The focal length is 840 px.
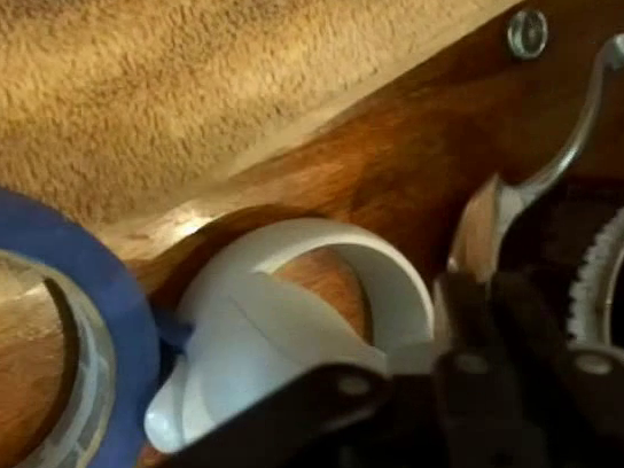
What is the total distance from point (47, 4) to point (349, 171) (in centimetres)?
11.8

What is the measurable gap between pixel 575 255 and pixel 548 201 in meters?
0.033

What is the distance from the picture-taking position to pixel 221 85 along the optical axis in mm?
261

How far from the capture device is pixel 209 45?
10.11 inches

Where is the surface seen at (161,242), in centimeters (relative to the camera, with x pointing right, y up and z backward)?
(-4.8, -0.3, -26.7)

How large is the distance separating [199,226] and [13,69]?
7.5 cm

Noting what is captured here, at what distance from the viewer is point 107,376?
0.783ft

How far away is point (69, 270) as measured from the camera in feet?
0.730

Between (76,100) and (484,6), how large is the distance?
15.8 cm

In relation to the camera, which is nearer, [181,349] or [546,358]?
[546,358]

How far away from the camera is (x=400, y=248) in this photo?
32.1cm

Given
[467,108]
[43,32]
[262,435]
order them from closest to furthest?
[262,435]
[43,32]
[467,108]

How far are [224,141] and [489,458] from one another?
0.612 feet

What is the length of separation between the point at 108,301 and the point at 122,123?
0.174ft

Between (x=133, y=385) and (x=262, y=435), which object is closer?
(x=262, y=435)

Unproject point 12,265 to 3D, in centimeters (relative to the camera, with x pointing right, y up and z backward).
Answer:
(-8.5, -0.9, -23.9)

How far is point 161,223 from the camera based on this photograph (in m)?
0.264

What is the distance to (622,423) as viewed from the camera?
0.347 ft

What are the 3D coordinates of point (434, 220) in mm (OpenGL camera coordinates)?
(48, 5, -327)

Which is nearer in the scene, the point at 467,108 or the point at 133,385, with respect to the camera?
the point at 133,385

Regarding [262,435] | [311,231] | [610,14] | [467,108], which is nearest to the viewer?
[262,435]

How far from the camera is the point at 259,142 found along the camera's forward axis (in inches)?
10.92

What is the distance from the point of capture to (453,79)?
0.320 metres
